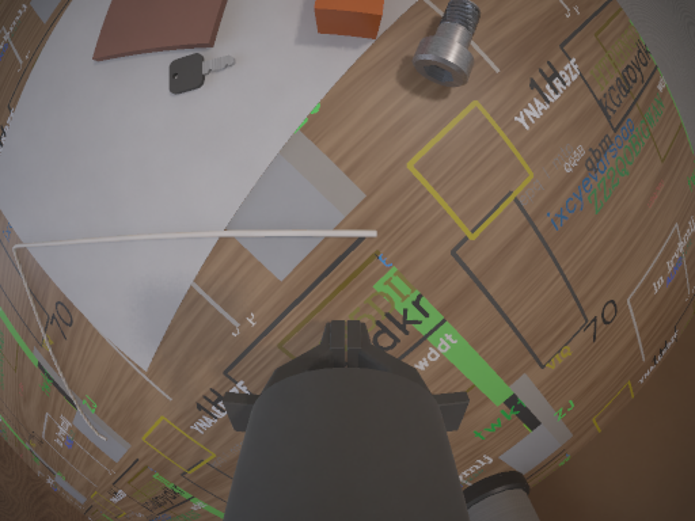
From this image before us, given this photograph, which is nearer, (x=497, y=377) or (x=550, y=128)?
(x=550, y=128)

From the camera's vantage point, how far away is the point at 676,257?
0.588 feet

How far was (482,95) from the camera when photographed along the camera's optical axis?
0.491 feet

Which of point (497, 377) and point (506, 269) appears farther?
point (497, 377)

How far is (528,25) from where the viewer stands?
13.5cm

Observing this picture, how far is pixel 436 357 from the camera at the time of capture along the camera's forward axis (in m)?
0.192

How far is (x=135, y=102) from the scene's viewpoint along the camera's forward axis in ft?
0.470

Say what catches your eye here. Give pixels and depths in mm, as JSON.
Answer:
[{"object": "bolt", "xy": [447, 49], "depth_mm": 116}, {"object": "key", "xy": [194, 71], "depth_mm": 138}]

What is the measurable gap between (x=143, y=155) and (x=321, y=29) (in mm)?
129

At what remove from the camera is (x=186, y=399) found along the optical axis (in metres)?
0.199

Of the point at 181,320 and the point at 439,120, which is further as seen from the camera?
the point at 181,320

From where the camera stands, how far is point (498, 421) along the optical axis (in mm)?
212

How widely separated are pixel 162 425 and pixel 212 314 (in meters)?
0.139

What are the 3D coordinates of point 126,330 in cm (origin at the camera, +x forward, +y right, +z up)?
(18.3, -16.5, -5.2)

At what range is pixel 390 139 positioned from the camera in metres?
0.157

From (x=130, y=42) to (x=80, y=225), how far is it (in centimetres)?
13.2

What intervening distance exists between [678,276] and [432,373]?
0.295m

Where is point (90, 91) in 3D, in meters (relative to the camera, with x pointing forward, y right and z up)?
(0.138, -0.182, 0.119)
